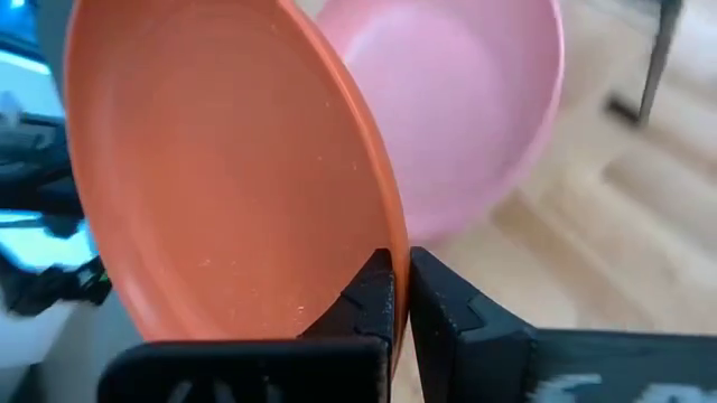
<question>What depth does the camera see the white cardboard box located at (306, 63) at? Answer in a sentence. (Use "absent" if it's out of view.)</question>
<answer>absent</answer>
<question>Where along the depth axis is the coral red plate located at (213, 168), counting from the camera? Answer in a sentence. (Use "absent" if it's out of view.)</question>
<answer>The camera is separated from the coral red plate located at (213, 168) by 0.157 m.</answer>
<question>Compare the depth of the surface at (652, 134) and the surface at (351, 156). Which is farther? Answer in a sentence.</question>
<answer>In this photo, of the surface at (652, 134) and the surface at (351, 156), the more distant one is the surface at (652, 134).</answer>
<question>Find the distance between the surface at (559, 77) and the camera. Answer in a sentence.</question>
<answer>The image puts the surface at (559, 77) at a depth of 0.174 m.</answer>
